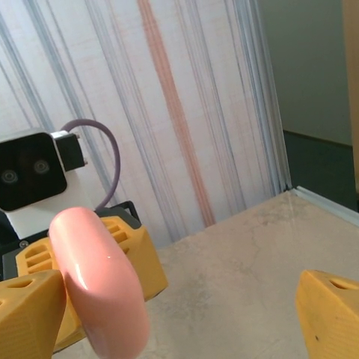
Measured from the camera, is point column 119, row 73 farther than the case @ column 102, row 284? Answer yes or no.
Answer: yes
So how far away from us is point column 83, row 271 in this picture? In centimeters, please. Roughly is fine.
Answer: 9
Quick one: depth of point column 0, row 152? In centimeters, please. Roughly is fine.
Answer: 16
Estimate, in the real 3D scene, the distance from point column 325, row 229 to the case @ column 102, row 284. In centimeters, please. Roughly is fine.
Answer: 66
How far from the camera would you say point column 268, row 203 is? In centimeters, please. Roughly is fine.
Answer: 81
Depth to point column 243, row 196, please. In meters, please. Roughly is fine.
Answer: 0.88
